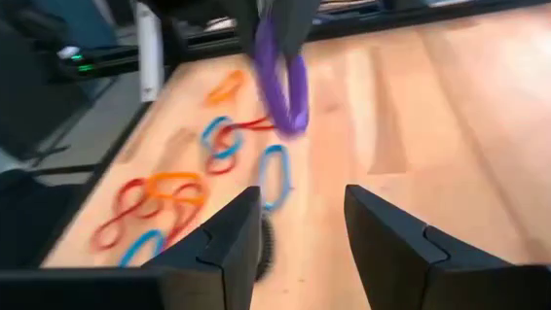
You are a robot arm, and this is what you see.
**Question:** How far off is point (x=14, y=128) from whoever took this picture in meters?
**Answer:** About 2.123 m.

**Question:** Tell me the distance from the viewpoint to point (x=545, y=34). Report lengths in meters.
**Answer:** About 0.355 m.

**Question:** Point (x=478, y=150) or point (x=527, y=66): which one is nearer the camera?
**Answer:** Point (x=478, y=150).

**Question:** Based on this photo, what's the distance between point (x=545, y=34) and point (x=391, y=275) in meters?
**Answer:** About 0.432 m.

**Question:** Of point (x=391, y=275) and point (x=462, y=221), which one is farther from the camera?
**Answer:** Point (x=462, y=221).

**Question:** point (x=348, y=56) further than 0.8 m from cam
**Answer:** No.

**Question:** dist point (x=478, y=150) to point (x=14, y=128) in meters?
**Answer:** About 2.682 m.

